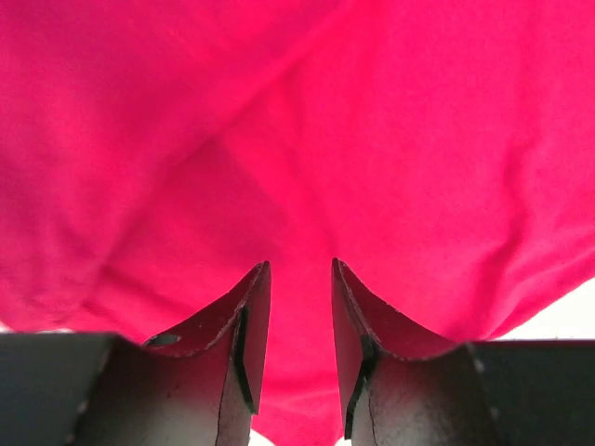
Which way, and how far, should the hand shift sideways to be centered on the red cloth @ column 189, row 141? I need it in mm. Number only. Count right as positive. -42
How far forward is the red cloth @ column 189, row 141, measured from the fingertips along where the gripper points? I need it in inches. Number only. 1.3
